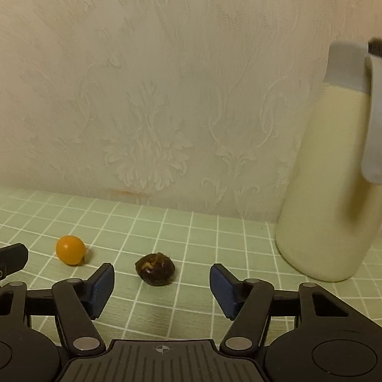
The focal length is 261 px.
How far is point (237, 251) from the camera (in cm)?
31.1
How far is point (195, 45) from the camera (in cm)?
29.4
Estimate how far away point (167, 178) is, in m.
0.394
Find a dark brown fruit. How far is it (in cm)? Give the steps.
Position in the image: (155, 268)
Edge pixels: (140, 277), (173, 262)
Size in pixels = sqrt((173 - 140)^2 + (277 - 262)^2) = 36 px
True size ≈ 3.7 cm
Distance = focal length * true size / size in pixels = 261 * 3.7 / 36 = 26.8 cm
